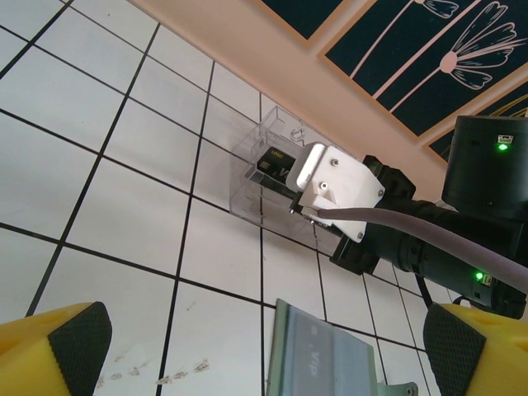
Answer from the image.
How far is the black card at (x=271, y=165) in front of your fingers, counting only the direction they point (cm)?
29.6 centimetres.
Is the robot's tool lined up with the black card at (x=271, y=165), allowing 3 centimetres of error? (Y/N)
N
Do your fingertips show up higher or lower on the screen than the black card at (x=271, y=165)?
Lower.
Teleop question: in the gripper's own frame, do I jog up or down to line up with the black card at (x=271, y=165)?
Down.
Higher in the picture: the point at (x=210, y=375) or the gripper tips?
The gripper tips.
